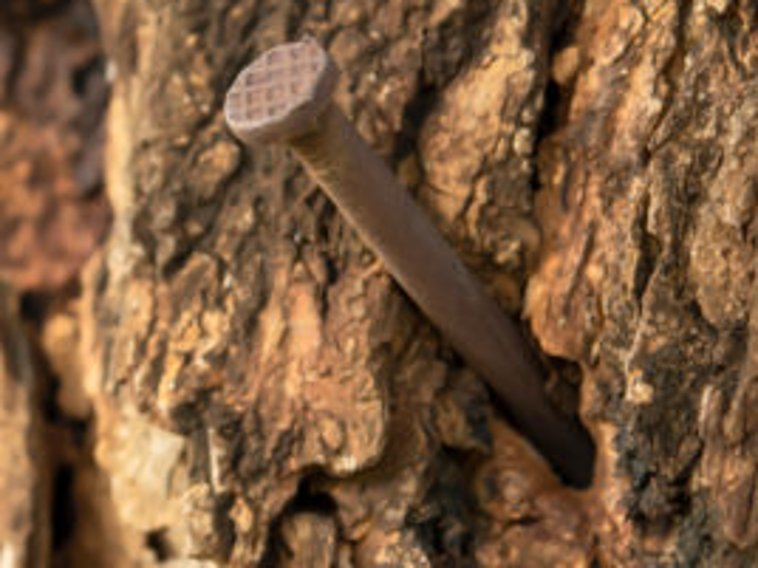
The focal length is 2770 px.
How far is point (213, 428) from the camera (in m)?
0.23
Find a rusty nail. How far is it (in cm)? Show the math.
Position in the image: (397, 233)
Endpoints: (255, 63), (584, 481)
Size in the image = sqrt((584 - 255)^2 + (481 - 63)^2) = 532 px
Physical size: about 4.2 cm
Distance from the camera = focal length * physical size / size in the image = 2770 * 4.2 / 532 = 21.9 cm
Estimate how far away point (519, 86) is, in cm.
23.2
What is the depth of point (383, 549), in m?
0.23
